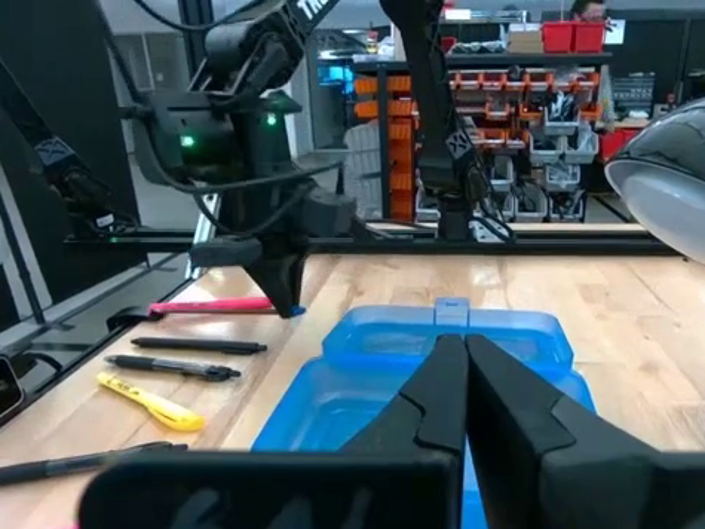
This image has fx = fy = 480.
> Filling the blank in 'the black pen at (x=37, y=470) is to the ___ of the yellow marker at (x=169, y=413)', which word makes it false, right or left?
Right
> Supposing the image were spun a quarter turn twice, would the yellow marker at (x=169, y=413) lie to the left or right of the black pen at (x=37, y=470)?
Left
